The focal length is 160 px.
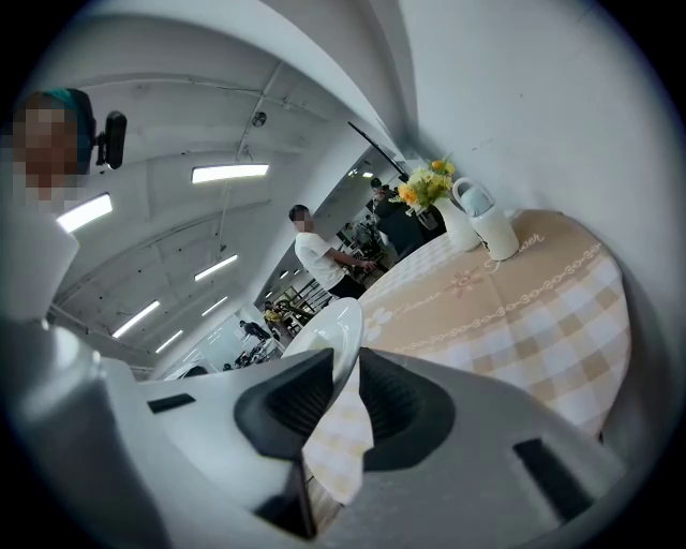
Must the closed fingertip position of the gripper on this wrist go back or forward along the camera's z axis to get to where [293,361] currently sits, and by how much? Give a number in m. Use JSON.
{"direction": "back", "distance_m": 0.026}

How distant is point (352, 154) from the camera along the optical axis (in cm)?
244.6

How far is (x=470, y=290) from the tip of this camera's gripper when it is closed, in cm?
37.7

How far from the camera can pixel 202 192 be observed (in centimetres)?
191.5

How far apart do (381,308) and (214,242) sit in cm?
442.6

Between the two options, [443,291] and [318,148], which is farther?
[318,148]

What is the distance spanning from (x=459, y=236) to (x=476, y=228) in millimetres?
141

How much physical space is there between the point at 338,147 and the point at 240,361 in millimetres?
3938

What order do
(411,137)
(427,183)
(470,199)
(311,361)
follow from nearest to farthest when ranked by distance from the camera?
(311,361) < (470,199) < (427,183) < (411,137)

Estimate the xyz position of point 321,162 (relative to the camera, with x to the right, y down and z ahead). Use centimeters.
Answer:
(-43.1, -199.6, 270.4)

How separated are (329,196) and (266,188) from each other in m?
1.44

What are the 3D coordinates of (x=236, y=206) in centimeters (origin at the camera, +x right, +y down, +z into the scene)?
(-223.3, -128.7, 286.4)

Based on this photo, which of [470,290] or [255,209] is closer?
[470,290]

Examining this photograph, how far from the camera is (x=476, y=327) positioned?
0.24 metres

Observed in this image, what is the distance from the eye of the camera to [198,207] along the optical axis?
2098 mm

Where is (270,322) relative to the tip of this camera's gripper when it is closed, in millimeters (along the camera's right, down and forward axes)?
(-1875, 1331, 3712)

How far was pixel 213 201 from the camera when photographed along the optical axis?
227.5 centimetres

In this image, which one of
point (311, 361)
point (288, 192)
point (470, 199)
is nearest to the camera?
point (311, 361)

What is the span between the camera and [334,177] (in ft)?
9.05

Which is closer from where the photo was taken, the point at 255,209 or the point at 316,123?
the point at 316,123

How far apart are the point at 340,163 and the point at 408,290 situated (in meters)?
2.83

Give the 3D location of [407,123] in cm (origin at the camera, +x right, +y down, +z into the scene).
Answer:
(49.0, -111.0, 94.0)

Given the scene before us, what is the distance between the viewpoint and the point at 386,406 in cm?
7.3

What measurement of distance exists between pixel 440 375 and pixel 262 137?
2931 mm

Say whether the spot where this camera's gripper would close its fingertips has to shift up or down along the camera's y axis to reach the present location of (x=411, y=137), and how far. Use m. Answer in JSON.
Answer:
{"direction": "up", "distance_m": 1.339}

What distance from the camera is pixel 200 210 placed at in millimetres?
2197

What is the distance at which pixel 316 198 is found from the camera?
121.78 inches
